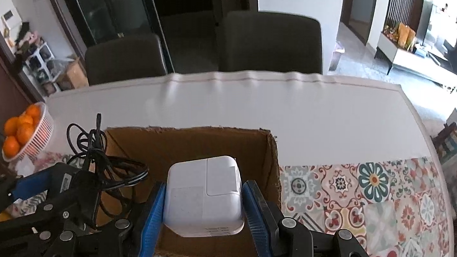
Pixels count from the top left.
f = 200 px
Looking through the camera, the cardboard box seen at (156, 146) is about 26 centimeters away.
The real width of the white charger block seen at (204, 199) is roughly 4 centimeters.
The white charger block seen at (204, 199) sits 10 centimeters from the camera.
